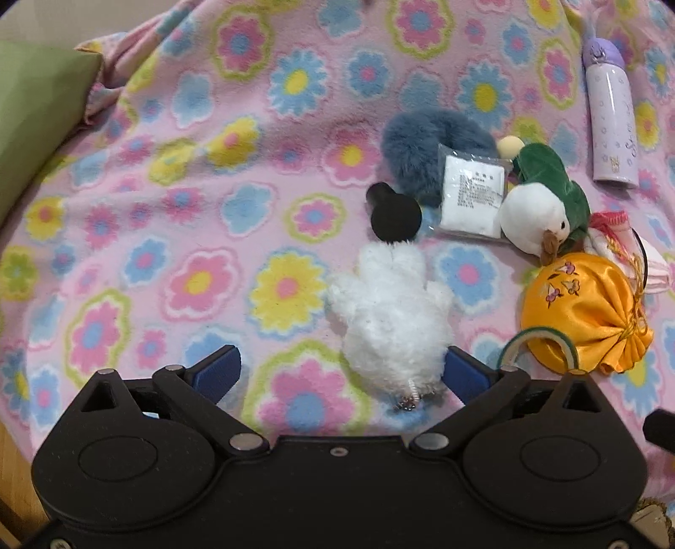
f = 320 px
Depth reading at the spot at (207, 505) in mm?

40

From where this photo was taken, how far away is the spot at (197, 212) in mm?

251

Is distance camera to the spot at (422, 342) smaller than 300 mm?

yes

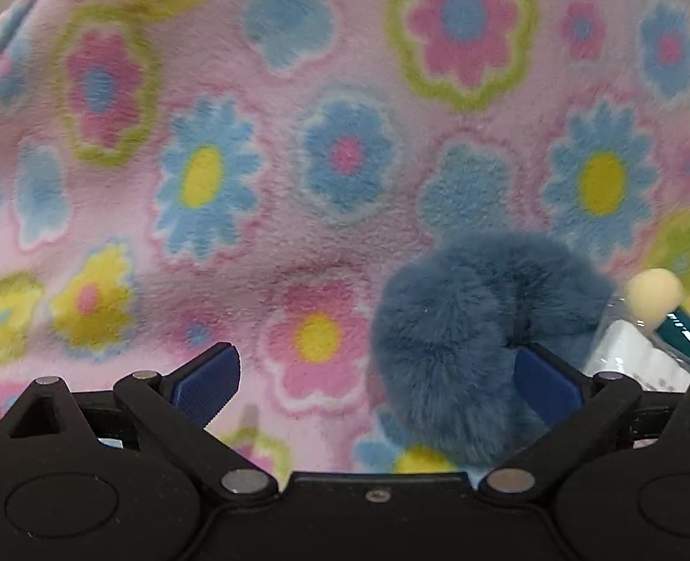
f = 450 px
Depth reading at the spot at (173, 179) in mm?

202

From where this photo was taken, how far away is the spot at (644, 57) in mm?

156

Is distance camera to the spot at (172, 416) smaller than 40 mm?

no

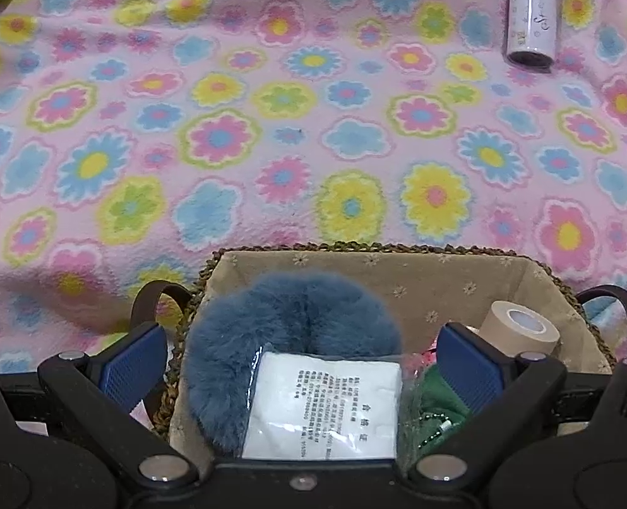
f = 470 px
Depth reading at the spot at (244, 50) in mm?

491

From where this photo was taken, how far away is the spot at (489, 322) in mm?

267

Is distance camera to the spot at (531, 417) smaller than 50 mm?

no

